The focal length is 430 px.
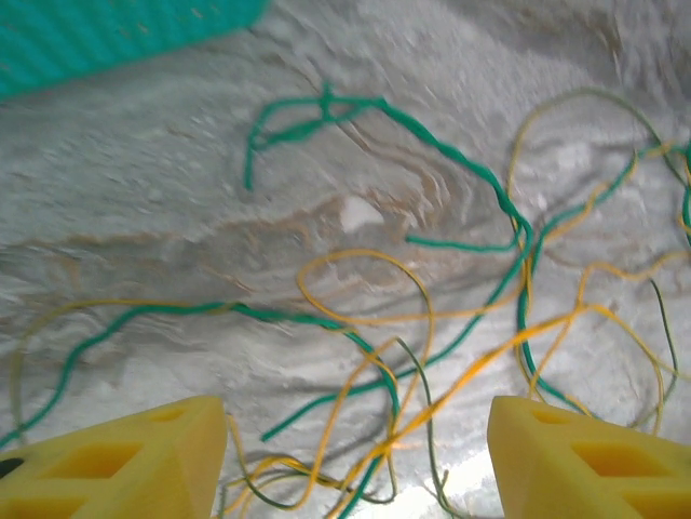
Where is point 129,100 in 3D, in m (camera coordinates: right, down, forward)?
(-0.105, -0.076, 0.199)

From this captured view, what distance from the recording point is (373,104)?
0.729 ft

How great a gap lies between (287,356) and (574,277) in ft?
0.52

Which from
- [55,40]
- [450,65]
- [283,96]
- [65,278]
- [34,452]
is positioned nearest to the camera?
[34,452]

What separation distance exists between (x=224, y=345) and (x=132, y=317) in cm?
4.2

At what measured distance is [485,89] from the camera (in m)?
0.24

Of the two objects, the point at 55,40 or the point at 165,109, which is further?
the point at 165,109

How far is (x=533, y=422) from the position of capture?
76 mm

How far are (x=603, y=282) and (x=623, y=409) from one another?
0.224 feet

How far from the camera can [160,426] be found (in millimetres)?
75

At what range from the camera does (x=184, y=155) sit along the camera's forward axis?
20.1cm

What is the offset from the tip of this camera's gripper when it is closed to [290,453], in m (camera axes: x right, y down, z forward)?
(-0.028, 0.052, 0.098)

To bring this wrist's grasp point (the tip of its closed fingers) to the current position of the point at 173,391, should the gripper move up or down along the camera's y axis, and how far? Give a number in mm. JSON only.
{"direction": "down", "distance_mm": 23}

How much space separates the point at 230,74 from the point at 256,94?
16 millimetres

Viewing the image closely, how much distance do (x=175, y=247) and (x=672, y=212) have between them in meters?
0.28

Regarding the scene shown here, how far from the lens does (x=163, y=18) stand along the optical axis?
168mm

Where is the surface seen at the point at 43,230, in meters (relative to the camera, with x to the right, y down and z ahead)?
(-0.135, -0.013, 0.184)

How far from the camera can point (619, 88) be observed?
0.836 ft

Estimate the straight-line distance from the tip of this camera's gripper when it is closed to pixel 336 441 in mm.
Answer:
114

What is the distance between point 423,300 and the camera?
213 mm

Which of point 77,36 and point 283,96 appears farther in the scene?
point 283,96

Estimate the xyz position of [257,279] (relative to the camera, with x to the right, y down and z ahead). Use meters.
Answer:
(-0.044, 0.009, 0.199)

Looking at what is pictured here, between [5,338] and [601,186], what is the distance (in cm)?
30.7

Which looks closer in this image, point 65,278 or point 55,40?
point 55,40

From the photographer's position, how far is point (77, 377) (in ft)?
0.59

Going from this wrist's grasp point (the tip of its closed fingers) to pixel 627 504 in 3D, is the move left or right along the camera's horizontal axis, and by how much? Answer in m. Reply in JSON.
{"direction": "right", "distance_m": 0.035}

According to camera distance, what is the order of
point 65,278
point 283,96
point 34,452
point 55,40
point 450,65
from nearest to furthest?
point 34,452, point 55,40, point 65,278, point 283,96, point 450,65
